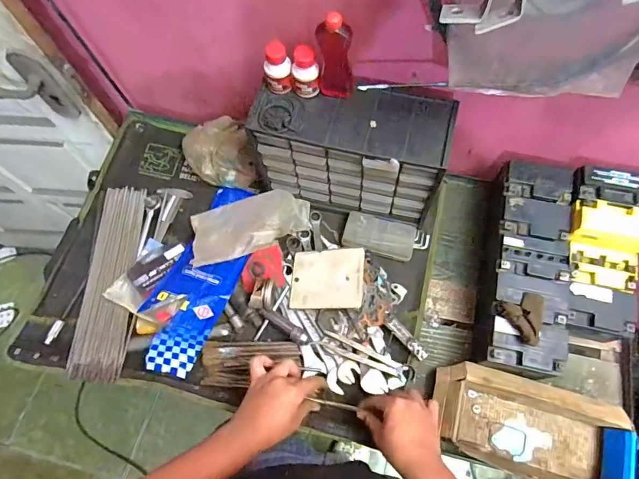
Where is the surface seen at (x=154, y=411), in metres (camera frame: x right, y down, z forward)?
(-0.527, 0.554, 1.319)

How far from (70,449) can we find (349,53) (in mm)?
1452

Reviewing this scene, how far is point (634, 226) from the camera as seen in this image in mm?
607

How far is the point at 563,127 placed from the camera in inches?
25.94

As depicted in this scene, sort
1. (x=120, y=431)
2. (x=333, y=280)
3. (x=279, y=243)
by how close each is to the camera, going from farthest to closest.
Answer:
1. (x=120, y=431)
2. (x=279, y=243)
3. (x=333, y=280)

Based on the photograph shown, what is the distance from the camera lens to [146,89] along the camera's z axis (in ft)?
2.712

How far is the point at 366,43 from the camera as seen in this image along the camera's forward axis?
599mm

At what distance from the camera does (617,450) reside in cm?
56.6

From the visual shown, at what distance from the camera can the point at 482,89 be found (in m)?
0.489

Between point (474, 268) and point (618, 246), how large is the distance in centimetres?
22.3

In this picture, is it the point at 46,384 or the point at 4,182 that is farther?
the point at 46,384

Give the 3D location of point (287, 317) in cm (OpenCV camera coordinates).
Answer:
(-5.3, 13.3, 69.4)

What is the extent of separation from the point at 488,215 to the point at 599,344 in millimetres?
292

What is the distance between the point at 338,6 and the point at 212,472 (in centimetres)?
61.1

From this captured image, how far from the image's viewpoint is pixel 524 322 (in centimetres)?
55.7

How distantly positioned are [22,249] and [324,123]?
146.2 centimetres

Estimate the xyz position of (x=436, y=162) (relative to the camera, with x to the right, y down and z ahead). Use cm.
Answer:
(16.5, -10.9, 57.4)

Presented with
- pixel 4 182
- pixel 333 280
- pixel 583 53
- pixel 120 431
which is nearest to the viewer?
pixel 583 53

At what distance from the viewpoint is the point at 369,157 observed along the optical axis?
58.5 cm

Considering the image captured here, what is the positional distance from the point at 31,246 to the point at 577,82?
5.463 ft

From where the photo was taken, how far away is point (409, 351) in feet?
2.153

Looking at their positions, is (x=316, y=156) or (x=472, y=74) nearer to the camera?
(x=472, y=74)

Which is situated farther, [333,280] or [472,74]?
[333,280]
